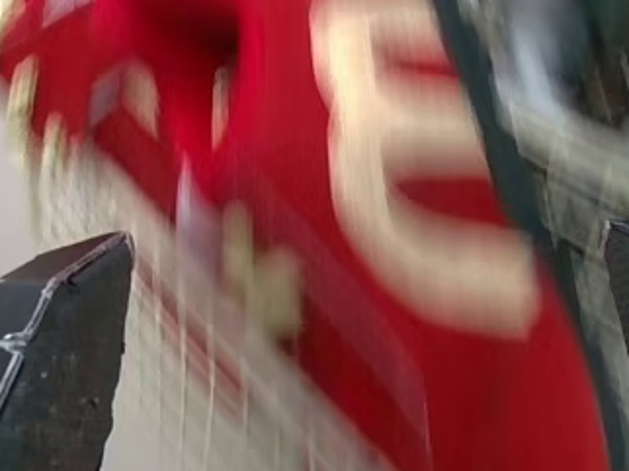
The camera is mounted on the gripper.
The distance from the camera to the spot at pixel (481,165) is 12.1 cm.
The distance between the lens and the spot at pixel (329,206) is 11.1 cm.
The picture puts the spot at pixel (495,196) at a depth of 12.0 cm.
